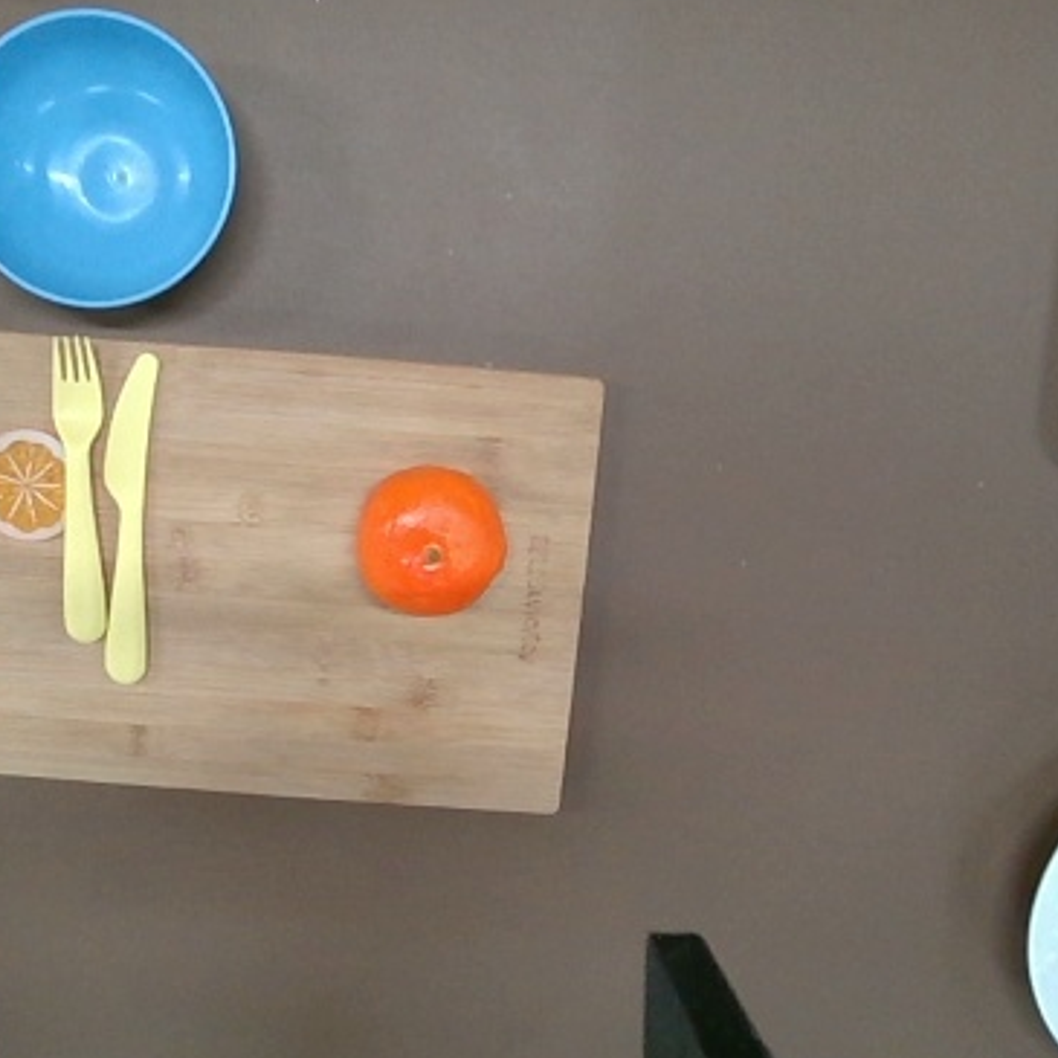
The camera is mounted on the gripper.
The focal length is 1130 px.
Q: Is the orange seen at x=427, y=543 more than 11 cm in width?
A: no
